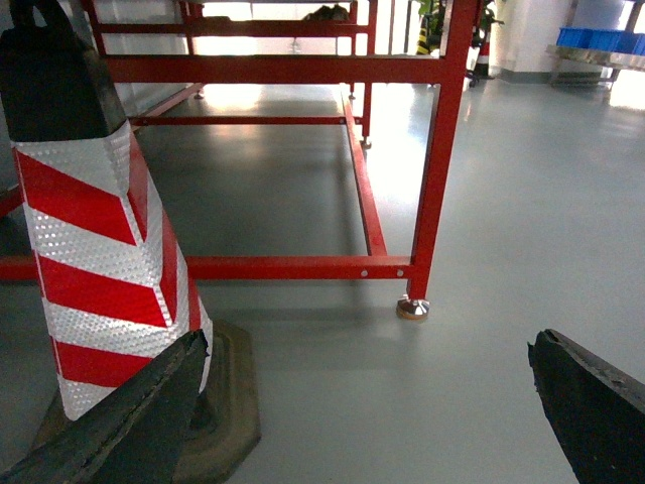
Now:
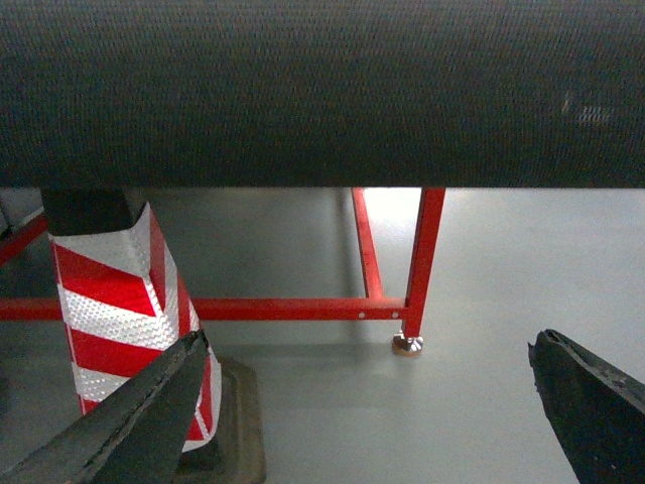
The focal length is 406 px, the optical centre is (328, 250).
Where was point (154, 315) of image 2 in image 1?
[134, 243]
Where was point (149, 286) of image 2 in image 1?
[128, 209]
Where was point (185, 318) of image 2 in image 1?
[171, 257]
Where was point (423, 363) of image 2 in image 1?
[429, 327]
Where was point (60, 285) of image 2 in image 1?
[26, 204]
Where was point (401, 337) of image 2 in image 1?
[406, 300]
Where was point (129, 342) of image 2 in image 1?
[106, 274]
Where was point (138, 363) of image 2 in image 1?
[116, 301]
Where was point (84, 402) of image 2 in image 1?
[56, 344]
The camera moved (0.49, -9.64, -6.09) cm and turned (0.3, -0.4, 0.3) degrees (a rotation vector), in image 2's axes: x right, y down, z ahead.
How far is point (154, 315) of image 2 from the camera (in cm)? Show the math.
Same point in image 1: (134, 243)
Lens distortion: small
Without the rotation = (134, 243) rotated by (-0.3, 0.4, -0.3) degrees = (137, 246)
Disparity in y = 246 − 315 = -69 px
Pixels from centre = 246 − 250 = -4 px
Depth = (focal length × move down − pixels from centre × move ahead) ÷ disparity = (406 × (-9.64) − (-4) × (-6.09)) ÷ (-69) = (-3913.84 − 24.36) ÷ (-69) = -3938.2 ÷ (-69) = 57.1 cm
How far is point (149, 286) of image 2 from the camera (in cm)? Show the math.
Same point in image 1: (128, 209)
Lens distortion: small
Without the rotation = (128, 209) rotated by (-0.3, 0.4, -0.3) degrees = (131, 212)
Disparity in y = 212 − 286 = -74 px
Pixels from centre = 212 − 250 = -38 px
Depth = (focal length × move down − pixels from centre × move ahead) ÷ disparity = (406 × (-9.64) − (-38) × (-6.09)) ÷ (-74) = (-3913.84 − 231.42) ÷ (-74) = -4145.26 ÷ (-74) = 56.0 cm
